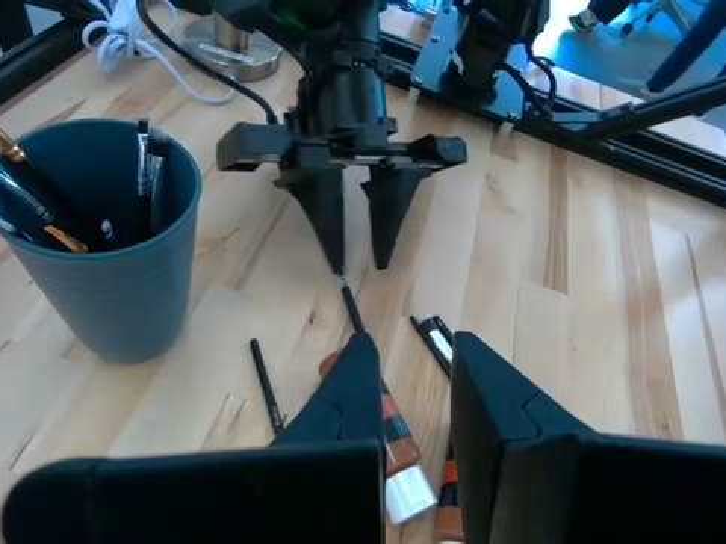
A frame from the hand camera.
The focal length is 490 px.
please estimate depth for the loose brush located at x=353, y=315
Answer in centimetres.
Approx. 34.6 centimetres
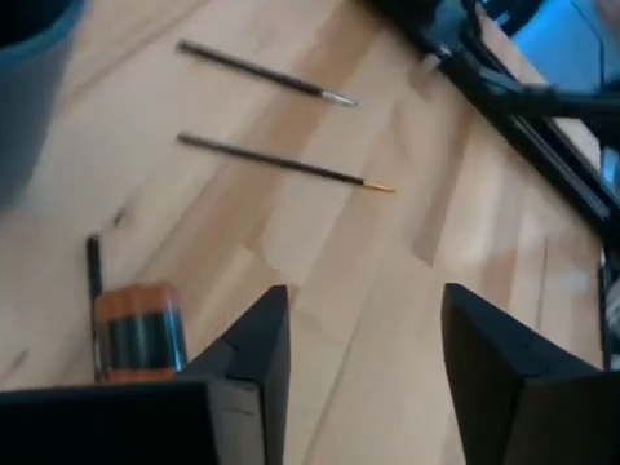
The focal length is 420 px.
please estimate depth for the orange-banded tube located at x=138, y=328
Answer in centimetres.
Approx. 16.5 centimetres
